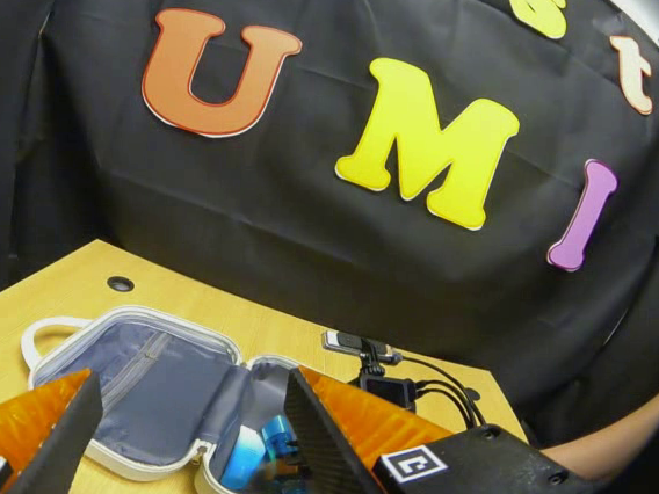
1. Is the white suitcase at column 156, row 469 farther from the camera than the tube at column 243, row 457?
No.
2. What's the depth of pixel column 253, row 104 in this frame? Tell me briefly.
It's 25.6 in away.
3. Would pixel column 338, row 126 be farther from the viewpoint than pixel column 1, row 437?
Yes.
